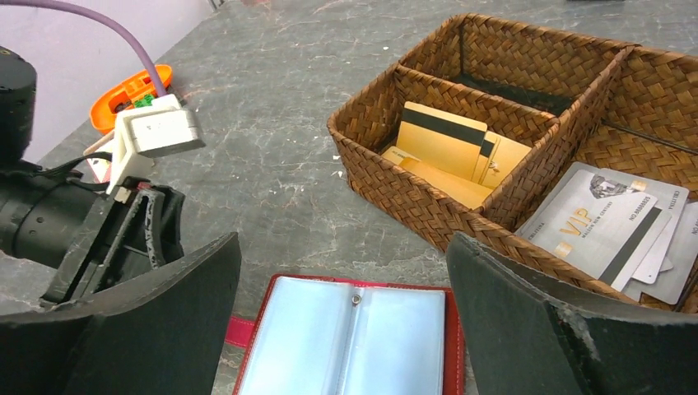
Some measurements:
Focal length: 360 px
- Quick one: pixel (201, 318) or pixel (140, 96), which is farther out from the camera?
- I'd go with pixel (140, 96).
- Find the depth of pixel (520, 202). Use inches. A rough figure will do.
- Somewhere near 10 inches.
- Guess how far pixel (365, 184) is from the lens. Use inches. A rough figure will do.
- Roughly 12 inches from the viewpoint.
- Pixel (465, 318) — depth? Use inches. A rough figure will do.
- The depth is 5 inches.
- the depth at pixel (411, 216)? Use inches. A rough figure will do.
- Estimated at 11 inches.
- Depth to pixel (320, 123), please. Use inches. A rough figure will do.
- 17 inches from the camera.
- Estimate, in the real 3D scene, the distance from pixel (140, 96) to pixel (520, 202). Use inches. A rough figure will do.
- Estimated: 22 inches.
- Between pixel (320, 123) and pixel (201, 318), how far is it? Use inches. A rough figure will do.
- Somewhere around 13 inches.
